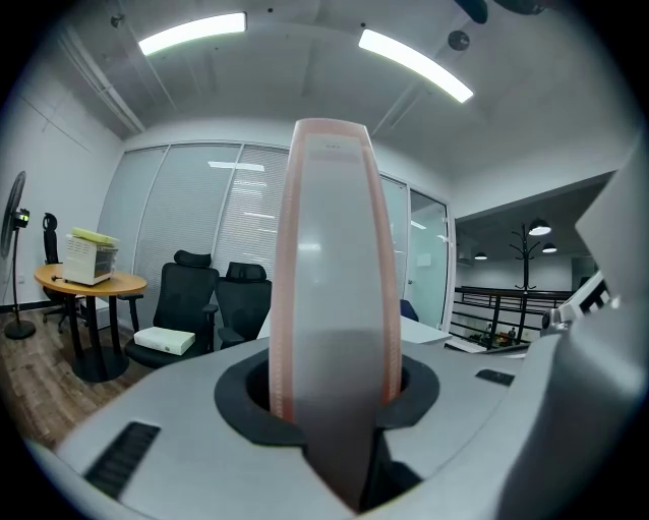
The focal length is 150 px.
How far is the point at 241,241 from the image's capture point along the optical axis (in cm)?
135.7

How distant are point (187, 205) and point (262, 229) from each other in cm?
87.9

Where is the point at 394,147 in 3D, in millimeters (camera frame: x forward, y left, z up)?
(1833, -1024, 1657)

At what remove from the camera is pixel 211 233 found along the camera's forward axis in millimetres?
1281

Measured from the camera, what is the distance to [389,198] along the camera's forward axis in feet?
5.820

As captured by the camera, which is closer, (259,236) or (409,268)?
(259,236)

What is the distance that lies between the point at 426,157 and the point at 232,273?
124.37 inches

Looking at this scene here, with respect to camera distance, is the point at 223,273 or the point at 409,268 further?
the point at 409,268

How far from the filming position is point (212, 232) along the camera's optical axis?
1.284 meters

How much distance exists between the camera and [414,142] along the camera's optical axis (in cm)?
192.8

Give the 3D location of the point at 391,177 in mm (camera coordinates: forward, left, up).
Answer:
(1770, -871, 1077)

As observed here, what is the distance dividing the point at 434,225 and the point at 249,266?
2.554 m

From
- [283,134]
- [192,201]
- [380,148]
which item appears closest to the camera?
[192,201]

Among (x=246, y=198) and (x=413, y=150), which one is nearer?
(x=246, y=198)

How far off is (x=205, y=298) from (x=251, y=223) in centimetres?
79.7

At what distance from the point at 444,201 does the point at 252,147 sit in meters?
2.856

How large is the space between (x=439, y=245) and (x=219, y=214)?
2941 mm

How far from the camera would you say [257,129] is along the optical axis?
4.622 feet

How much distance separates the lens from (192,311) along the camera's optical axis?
37.38 inches

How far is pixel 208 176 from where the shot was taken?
1.278 m

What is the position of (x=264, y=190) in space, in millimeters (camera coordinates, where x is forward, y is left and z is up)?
(1430, 608, 709)

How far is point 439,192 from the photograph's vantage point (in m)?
2.027

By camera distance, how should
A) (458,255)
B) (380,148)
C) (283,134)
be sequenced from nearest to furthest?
(283,134)
(380,148)
(458,255)
